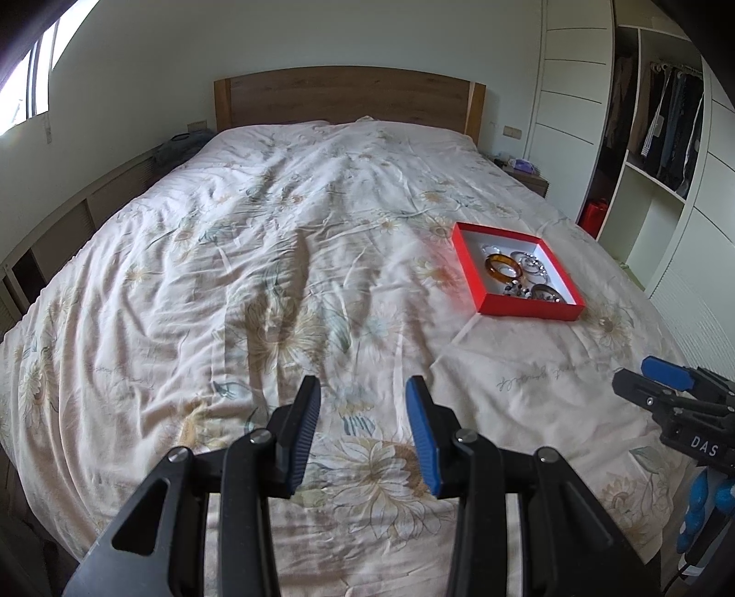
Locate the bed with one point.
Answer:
(276, 257)

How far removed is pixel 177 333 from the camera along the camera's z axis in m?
0.314

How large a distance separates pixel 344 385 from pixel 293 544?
0.177 m

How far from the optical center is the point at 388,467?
208 mm

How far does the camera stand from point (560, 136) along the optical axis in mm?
1328

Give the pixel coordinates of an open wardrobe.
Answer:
(657, 138)

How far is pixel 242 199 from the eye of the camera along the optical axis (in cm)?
60.0

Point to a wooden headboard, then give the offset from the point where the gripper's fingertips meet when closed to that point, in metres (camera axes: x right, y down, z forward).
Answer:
(349, 99), offset (-0.090, -1.410, 1.345)

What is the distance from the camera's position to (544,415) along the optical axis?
0.261 m

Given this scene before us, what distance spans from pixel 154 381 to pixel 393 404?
281 mm

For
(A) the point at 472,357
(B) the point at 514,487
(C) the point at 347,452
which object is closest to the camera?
(B) the point at 514,487

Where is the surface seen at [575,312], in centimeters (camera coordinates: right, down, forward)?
(35.2, 0.6, 37.2)

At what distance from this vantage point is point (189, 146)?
135.8 centimetres

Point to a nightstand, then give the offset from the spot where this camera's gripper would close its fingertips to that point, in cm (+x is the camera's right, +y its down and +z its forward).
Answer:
[528,177], offset (116.7, -96.6, 145.5)

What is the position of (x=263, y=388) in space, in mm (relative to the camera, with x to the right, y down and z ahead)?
(-104, 83, 273)

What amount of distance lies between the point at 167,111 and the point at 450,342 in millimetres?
2313

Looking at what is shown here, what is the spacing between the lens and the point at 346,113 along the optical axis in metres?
1.542

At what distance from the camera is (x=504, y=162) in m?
1.718

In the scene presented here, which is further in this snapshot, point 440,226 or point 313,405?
point 440,226

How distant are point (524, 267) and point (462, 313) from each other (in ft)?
0.687

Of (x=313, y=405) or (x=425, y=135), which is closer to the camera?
(x=313, y=405)
